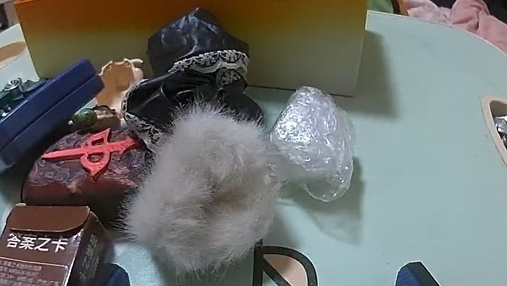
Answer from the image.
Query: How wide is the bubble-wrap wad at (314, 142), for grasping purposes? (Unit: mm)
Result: Around 32 millimeters
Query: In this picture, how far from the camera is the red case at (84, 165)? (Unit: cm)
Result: Around 12.3 centimeters
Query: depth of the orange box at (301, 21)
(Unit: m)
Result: Around 0.167 meters
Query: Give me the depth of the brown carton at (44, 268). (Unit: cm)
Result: Around 9.8 centimeters
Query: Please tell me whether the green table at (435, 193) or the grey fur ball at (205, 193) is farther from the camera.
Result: The green table
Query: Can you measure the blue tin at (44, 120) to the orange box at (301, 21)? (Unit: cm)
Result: Around 13.1 centimeters
